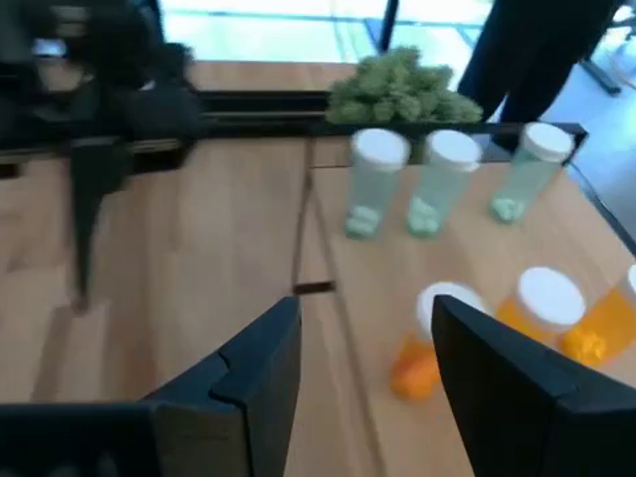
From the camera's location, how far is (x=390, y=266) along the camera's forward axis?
23.8 centimetres

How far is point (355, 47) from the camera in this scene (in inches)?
98.11

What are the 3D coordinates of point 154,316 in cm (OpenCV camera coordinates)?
(-13.7, 6.5, 36.5)

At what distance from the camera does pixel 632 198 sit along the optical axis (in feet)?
6.254

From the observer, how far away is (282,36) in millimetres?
2482

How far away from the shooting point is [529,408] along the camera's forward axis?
0.063 meters

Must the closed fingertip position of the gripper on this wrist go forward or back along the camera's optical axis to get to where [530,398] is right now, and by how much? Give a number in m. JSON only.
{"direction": "back", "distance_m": 0.046}

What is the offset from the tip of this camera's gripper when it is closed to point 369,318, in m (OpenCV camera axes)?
(0.011, 0.022, 0.107)

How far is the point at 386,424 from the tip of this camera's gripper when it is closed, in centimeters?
9.8

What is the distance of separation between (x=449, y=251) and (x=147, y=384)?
0.244 m

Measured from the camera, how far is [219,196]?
46.1 cm

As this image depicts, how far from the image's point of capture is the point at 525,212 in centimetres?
27.6

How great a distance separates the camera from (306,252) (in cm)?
42.4

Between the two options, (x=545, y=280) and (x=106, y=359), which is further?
(x=106, y=359)

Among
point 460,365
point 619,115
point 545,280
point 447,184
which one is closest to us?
point 460,365

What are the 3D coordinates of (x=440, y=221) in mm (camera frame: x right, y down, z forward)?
(74, -10, 255)

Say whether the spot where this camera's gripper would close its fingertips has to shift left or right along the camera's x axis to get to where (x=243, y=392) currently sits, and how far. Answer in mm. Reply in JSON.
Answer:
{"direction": "left", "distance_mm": 25}

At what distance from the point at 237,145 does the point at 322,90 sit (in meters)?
0.146

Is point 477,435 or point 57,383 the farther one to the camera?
point 57,383

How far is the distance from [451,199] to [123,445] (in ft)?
0.731

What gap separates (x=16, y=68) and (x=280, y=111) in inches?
15.41

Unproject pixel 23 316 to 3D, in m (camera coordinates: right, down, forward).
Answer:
(-0.238, 0.063, 0.353)

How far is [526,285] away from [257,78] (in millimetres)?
536

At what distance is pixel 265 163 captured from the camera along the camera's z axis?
0.501 metres

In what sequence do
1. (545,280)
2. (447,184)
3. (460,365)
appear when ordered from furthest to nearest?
(447,184), (545,280), (460,365)

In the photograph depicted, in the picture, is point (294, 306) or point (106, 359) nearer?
point (294, 306)

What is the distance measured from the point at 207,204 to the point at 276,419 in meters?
0.397
